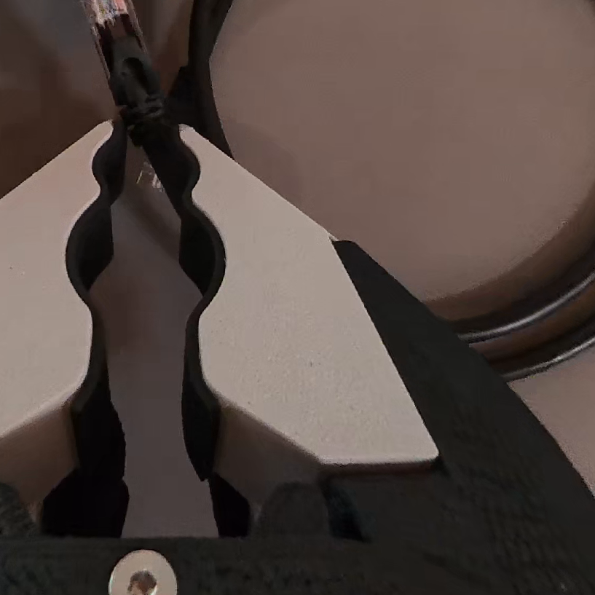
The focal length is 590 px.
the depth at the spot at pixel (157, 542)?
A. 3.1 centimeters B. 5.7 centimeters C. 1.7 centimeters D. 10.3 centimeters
B
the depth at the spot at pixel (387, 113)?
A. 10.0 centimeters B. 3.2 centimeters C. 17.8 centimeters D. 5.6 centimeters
C
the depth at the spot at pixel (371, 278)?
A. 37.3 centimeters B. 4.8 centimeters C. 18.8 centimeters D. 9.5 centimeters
D
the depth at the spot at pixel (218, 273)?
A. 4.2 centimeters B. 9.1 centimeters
B
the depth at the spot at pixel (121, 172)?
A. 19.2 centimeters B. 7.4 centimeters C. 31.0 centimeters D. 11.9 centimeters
D
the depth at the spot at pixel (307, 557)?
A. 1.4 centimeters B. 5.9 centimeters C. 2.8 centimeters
B
